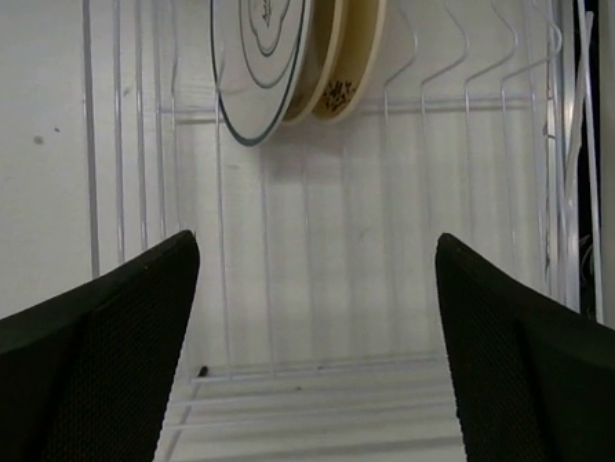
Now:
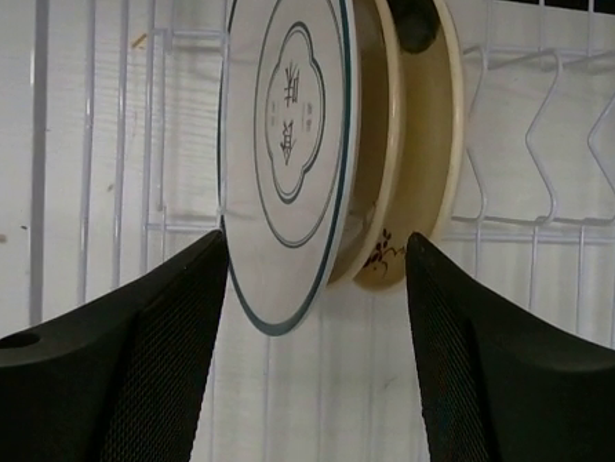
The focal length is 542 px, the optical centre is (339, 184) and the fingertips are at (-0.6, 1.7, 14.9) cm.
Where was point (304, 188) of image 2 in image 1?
[280, 37]
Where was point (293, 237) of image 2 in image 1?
[270, 80]
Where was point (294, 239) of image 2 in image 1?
[271, 80]
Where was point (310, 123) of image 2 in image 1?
out of view
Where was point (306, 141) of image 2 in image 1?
out of view
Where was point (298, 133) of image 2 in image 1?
out of view
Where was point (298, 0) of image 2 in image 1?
out of view
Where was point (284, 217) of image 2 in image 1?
[265, 68]
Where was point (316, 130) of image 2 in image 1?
out of view
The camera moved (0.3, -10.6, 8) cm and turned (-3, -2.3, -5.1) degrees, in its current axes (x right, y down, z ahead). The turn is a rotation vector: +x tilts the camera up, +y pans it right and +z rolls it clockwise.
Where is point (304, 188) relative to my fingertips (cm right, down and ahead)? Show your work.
Same point in image 1: (280, 37)
Lens distortion: small
With the camera's turn undone = (280, 37) rotated by (3, 2.3, 5.1) degrees = (316, 3)
Disparity in y = 3 - 188 = -185 px
Pixels from centre = 3 - 184 = -181 px
Depth = (focal length × move down - pixels from centre × move ahead) / disparity = (542 × (-10.6) - (-181) × 8) / (-185) = (-5745.2 - (-1448)) / (-185) = -4297.2 / (-185) = 23.2 cm
Right of the camera = (x - centre x) × depth / focal length = (304 - 339) × 23.2 / 542 = -1.5 cm
Down from the camera = (y - centre y) × depth / focal length = (188 - 184) × 23.2 / 542 = 0.2 cm
From the fingertips = (right, down, depth) - fingertips = (-1.5, 0.2, 23.2) - (-0.6, 1.7, 14.9) = (-0.9, -1.5, 8.3) cm
Between the fingers? no
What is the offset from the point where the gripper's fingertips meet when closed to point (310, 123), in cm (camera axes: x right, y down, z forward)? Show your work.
Same point in image 1: out of view, so can't triangulate
Depth ≈ 21.6 cm
Right of the camera = (x - centre x) × depth / focal length = (310 - 339) × 21.6 / 542 = -1.2 cm
Down from the camera = (y - centre y) × depth / focal length = (123 - 184) × 21.6 / 542 = -2.4 cm
From the fingertips = (right, down, depth) - fingertips = (-1.2, -2.4, 21.6) - (-0.6, 1.7, 14.9) = (-0.6, -4.1, 6.7) cm
Between the fingers? no
